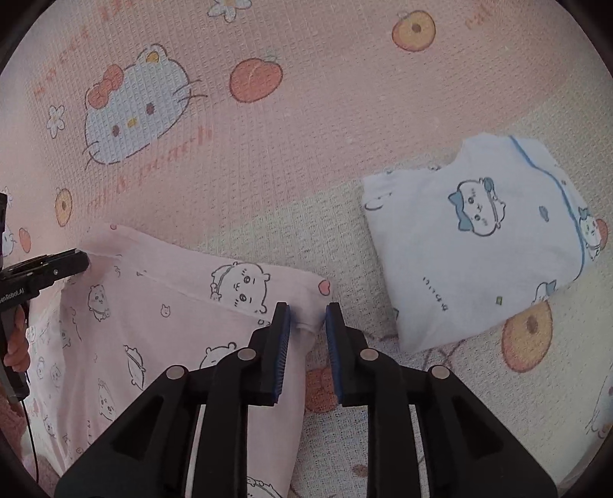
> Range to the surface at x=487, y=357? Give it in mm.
That's 95 mm.
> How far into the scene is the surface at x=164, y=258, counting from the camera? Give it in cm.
Roughly 14.9 cm from the viewpoint.
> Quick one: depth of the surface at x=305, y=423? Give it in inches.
Around 4.0 in.
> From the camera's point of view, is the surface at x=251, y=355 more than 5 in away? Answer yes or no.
no
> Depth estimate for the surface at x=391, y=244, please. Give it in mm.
120 mm.
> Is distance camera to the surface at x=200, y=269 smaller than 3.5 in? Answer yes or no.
no
